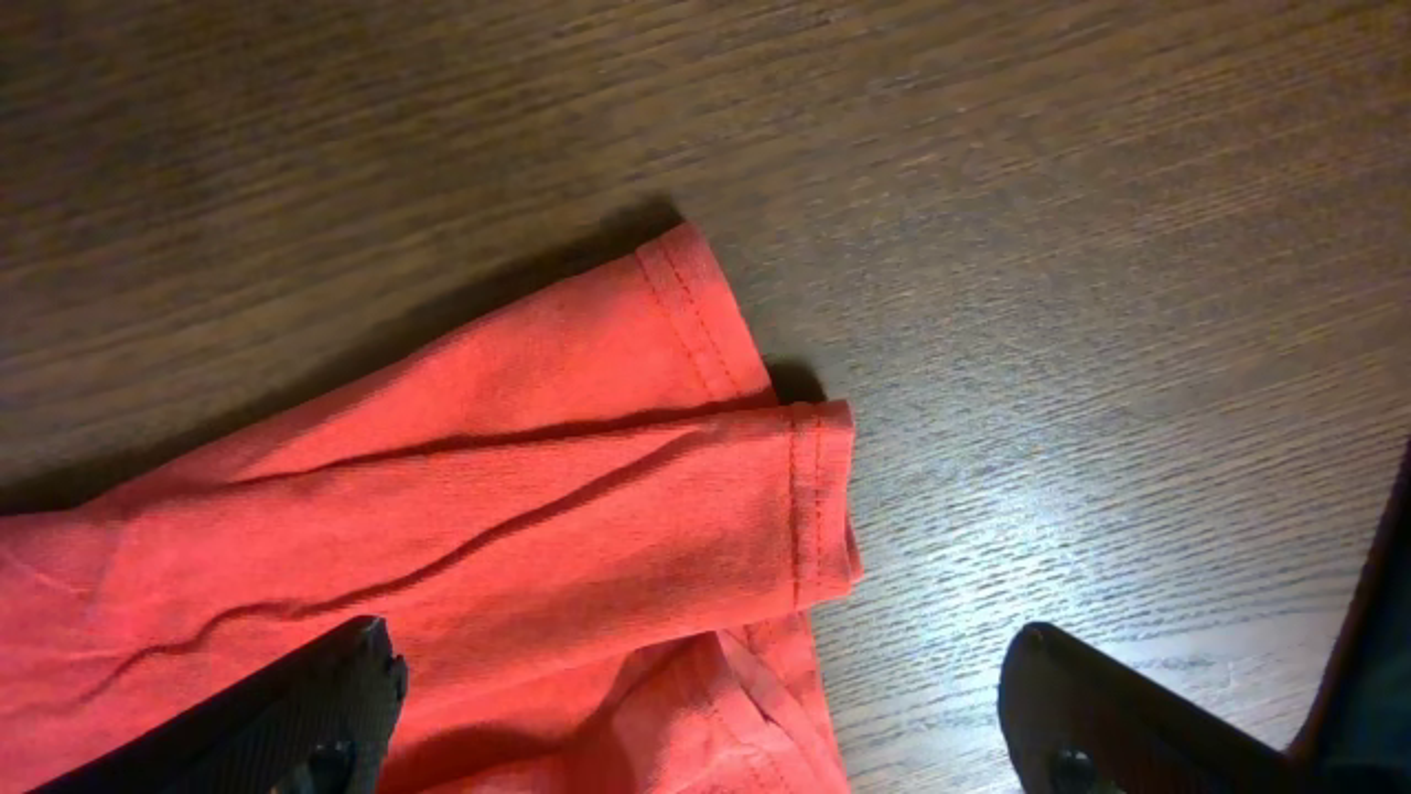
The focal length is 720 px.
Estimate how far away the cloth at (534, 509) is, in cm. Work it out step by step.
Real span ≈ 17.5 cm
Endpoints: (82, 507), (845, 511)
Apparent span = √((845 − 82)² + (511 − 507)²) = 763 px
Depth = focal length × real span ÷ apparent span = 720 × 17.5 ÷ 763 = 16.5 cm
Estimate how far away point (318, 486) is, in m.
0.162
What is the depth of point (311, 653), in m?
0.078
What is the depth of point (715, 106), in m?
0.157
